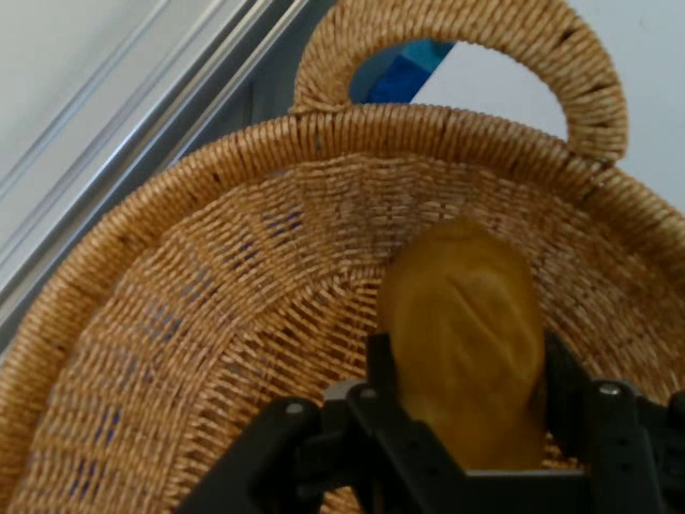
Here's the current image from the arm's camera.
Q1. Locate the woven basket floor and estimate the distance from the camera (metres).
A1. (215,354), 0.281m

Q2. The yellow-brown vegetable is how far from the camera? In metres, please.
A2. 0.161m

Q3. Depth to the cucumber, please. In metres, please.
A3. not found

